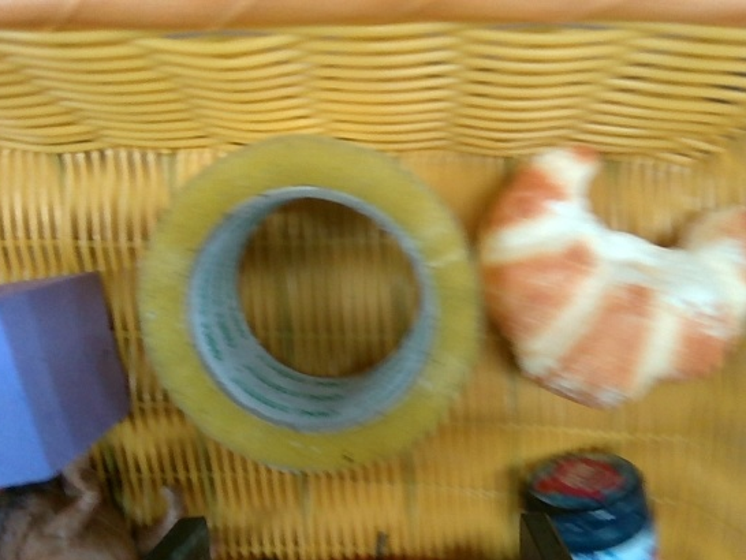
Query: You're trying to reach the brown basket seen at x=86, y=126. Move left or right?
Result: left
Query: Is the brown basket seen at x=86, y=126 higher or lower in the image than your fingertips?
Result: higher
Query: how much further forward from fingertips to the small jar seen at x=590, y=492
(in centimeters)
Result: 4.1 centimeters
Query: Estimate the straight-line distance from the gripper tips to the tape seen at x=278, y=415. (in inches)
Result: 2.0 inches
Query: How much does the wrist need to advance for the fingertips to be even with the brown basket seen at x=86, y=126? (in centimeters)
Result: 4.7 centimeters
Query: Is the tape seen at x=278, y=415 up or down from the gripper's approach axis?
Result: up
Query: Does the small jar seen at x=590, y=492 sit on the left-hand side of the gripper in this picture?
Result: no
